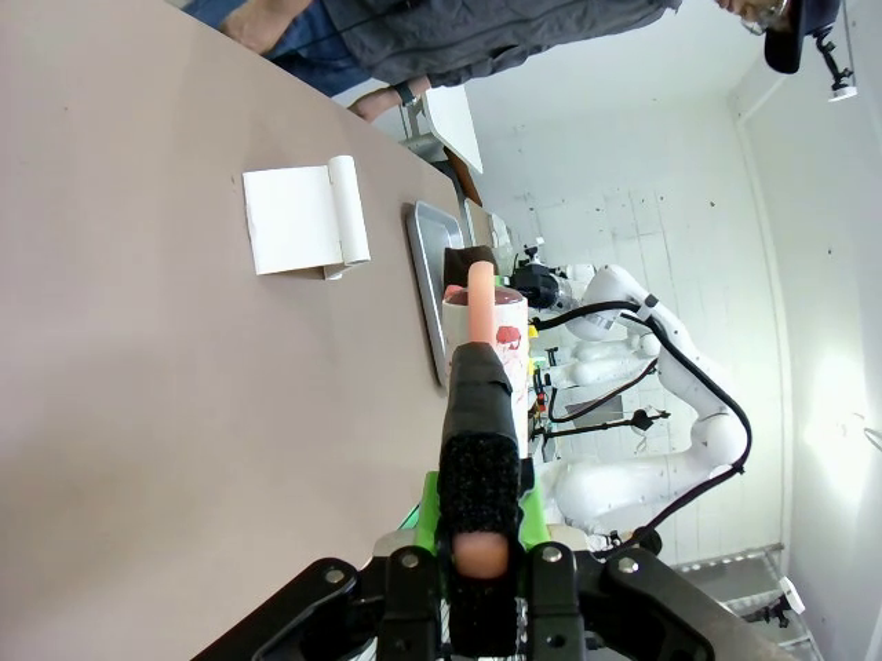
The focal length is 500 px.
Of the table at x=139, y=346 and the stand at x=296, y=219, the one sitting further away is the stand.
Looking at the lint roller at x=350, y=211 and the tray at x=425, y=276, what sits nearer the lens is the lint roller.
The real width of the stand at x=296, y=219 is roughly 111 mm.
